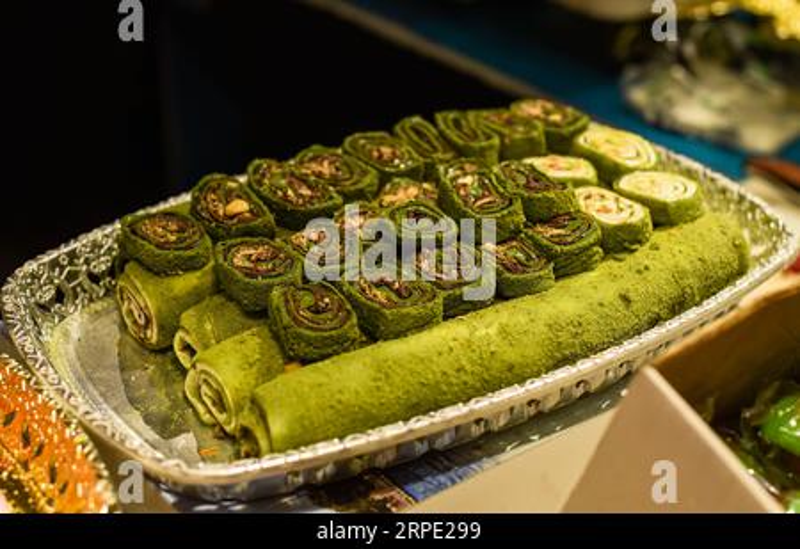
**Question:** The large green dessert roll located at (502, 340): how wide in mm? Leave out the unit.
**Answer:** 40

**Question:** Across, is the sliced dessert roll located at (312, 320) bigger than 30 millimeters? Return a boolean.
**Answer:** True

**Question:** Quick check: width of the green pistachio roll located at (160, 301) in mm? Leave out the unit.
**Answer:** 47

